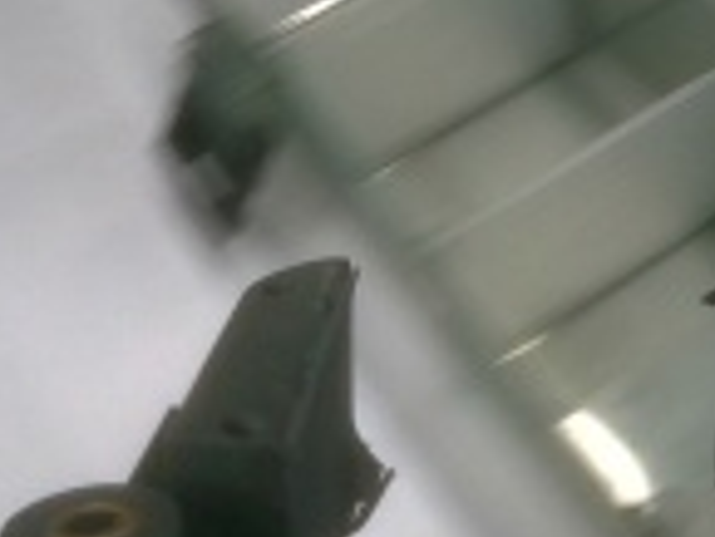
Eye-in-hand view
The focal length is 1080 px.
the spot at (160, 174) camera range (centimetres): 22.1
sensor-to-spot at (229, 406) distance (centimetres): 7.9
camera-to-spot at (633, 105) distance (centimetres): 20.8
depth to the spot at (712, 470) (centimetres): 16.7
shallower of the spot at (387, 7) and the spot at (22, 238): spot at (387, 7)
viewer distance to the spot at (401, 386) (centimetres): 18.6
